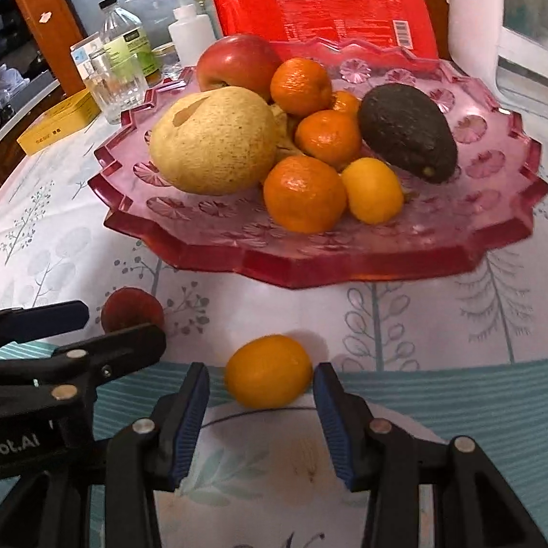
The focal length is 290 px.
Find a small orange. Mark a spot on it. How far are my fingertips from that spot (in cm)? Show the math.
Where the fingertips would meet: at (263, 373), depth ~ 12.9 cm
Small orange: at (303, 192), depth ~ 12.5 cm
Forward = object depth - fingertip depth = 12.5 - 12.9 = -0.4 cm
Right of the fingertips ~ 1.8 cm
Down from the fingertips ~ -8.1 cm
Distance = sqrt(forward**2 + right**2 + down**2) = sqrt((-0.4)**2 + 1.8**2 + (-8.1)**2) = 8.3 cm
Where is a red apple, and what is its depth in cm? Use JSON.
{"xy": [244, 60], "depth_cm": 15.9}
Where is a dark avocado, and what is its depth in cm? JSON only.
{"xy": [402, 125], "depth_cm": 13.3}
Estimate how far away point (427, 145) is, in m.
0.126
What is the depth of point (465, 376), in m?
0.117
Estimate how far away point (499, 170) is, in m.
0.111
